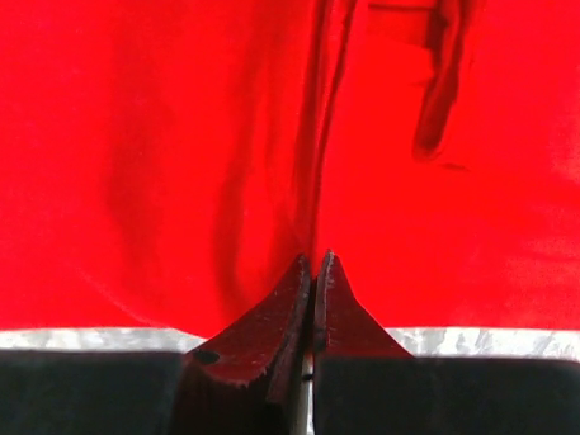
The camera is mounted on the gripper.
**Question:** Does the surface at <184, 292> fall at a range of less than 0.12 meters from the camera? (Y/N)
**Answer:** N

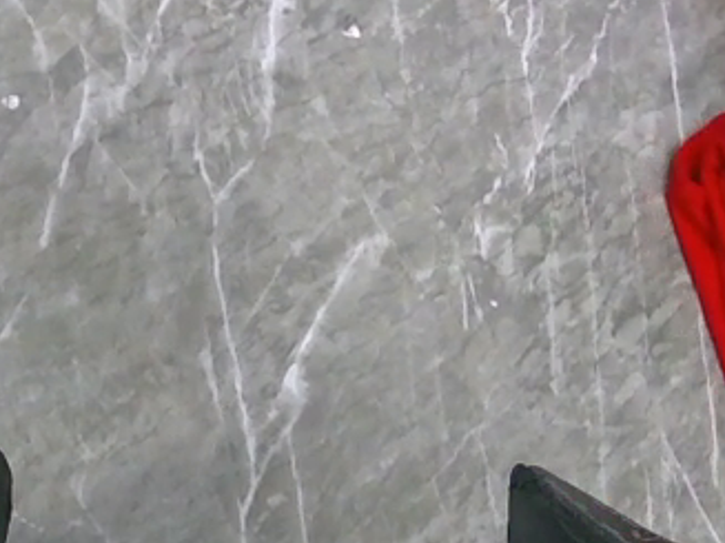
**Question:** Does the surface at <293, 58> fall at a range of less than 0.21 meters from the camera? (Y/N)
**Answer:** N

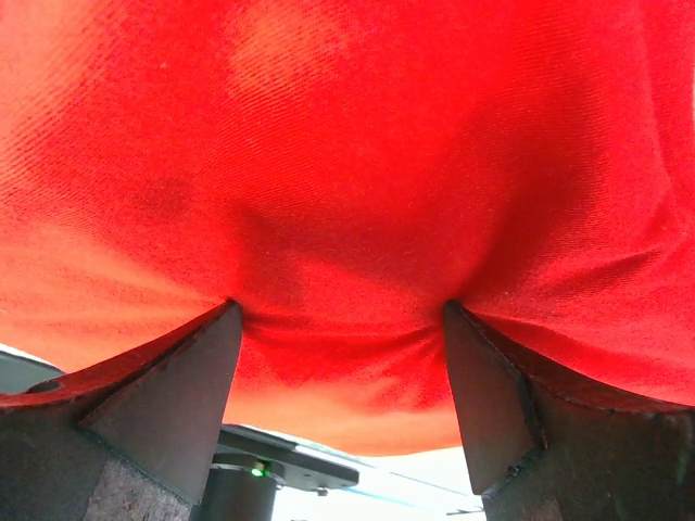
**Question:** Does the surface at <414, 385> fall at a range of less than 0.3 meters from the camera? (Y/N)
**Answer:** Y

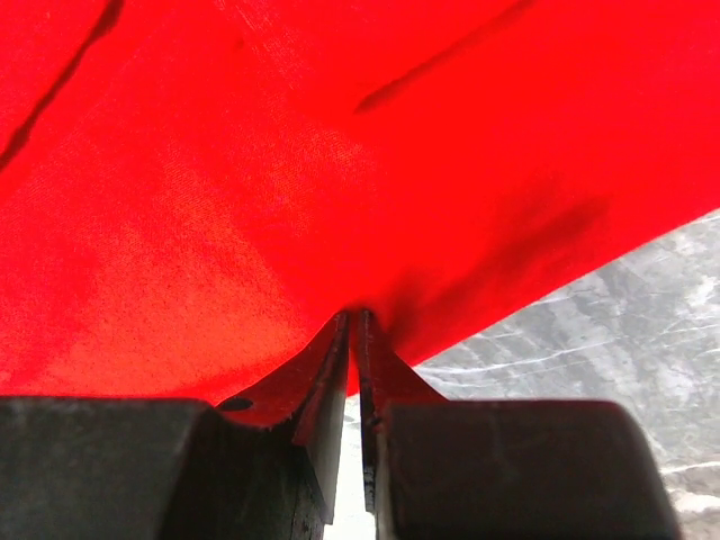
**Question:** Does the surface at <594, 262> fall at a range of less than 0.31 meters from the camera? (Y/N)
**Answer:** Y

